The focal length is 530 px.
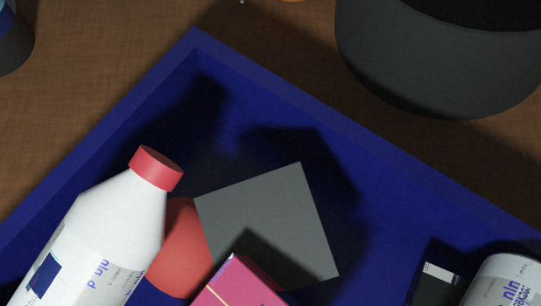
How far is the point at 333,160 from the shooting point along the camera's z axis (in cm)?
39.8

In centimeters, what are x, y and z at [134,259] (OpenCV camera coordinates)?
(-7.5, 5.9, 29.0)

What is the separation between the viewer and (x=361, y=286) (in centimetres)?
38.6

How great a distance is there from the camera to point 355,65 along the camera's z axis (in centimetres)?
45.3

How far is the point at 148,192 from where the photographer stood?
29.6 centimetres

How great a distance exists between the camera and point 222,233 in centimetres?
33.2

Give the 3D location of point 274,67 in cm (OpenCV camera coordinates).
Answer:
(0.3, -7.6, 47.4)

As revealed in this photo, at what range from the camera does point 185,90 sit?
1.364 feet

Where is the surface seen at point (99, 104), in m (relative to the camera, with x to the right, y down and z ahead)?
(-0.150, -0.043, 0.460)

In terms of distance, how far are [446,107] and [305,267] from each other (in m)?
0.193

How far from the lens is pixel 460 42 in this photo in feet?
1.164

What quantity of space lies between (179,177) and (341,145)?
4.81 inches

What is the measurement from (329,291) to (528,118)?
223mm

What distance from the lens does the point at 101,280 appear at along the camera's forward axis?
0.285 meters

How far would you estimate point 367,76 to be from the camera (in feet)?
1.470
